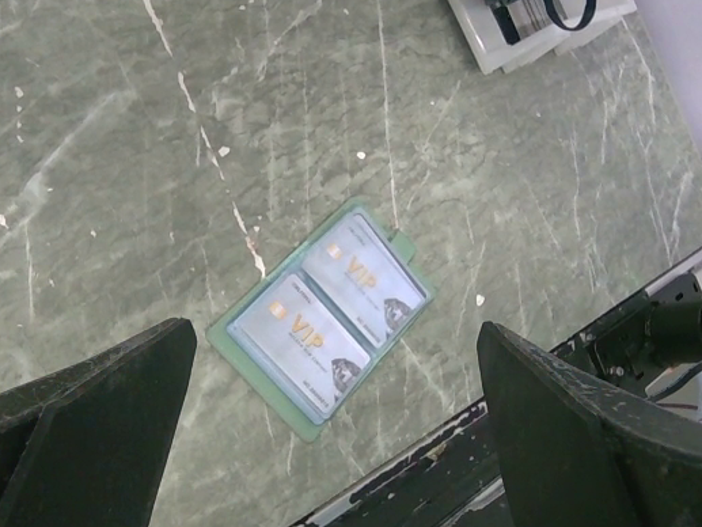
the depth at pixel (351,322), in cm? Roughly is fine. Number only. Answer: 39
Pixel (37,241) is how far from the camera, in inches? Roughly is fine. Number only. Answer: 12
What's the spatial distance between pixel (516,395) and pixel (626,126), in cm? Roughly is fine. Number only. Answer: 61
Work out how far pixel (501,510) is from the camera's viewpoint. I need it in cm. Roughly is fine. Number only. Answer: 10
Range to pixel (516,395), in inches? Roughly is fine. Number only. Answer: 4
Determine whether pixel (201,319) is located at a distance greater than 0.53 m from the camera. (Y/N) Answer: N
